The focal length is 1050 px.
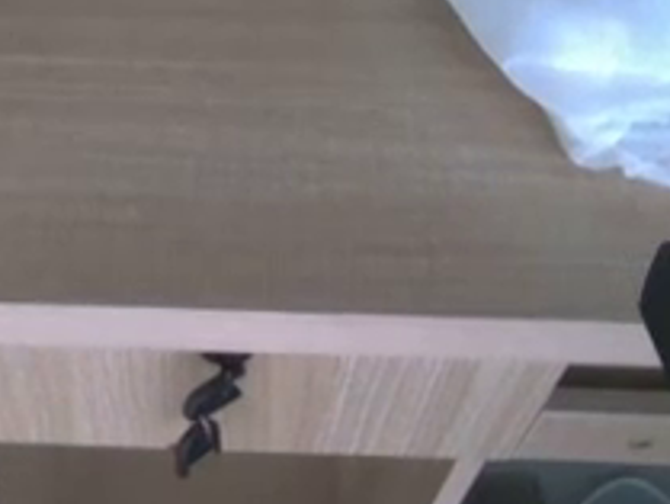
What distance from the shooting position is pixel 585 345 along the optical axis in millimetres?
416

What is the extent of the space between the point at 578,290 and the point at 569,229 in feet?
0.096

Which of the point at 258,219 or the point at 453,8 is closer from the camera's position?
the point at 258,219

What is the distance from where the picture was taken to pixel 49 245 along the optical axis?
15.49 inches

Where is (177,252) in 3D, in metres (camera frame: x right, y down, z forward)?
(-0.059, 0.001, 0.400)

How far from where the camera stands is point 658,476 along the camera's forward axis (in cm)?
117.1

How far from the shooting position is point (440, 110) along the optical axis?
46.7 cm

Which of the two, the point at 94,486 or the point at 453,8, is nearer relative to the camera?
the point at 453,8

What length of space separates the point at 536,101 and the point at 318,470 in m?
0.630

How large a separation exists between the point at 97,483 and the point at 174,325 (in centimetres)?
62.0

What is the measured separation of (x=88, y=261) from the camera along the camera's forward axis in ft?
1.285

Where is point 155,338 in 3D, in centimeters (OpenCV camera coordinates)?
(-6.7, 3.3, 39.2)

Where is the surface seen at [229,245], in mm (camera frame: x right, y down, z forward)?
(-40, -2, 406)

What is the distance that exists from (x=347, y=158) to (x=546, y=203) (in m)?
0.079

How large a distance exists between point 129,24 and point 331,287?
0.163m

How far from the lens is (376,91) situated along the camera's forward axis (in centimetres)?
46.8

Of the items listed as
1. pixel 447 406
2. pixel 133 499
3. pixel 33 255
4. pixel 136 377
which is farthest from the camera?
pixel 133 499

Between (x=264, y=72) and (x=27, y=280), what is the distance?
5.78 inches

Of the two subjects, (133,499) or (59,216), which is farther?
(133,499)

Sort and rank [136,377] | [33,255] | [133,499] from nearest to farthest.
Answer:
[33,255] < [136,377] < [133,499]

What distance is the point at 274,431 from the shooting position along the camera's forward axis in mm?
491

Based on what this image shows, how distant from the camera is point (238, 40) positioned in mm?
477

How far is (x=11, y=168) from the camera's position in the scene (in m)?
0.413
